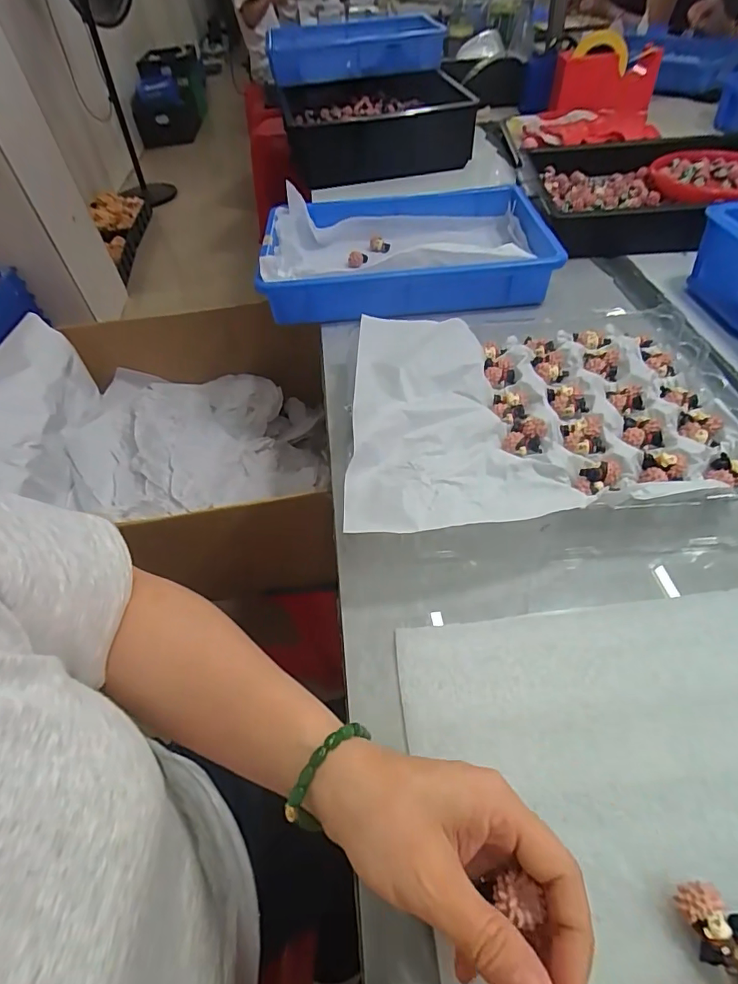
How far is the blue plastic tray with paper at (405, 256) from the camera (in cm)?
65.1
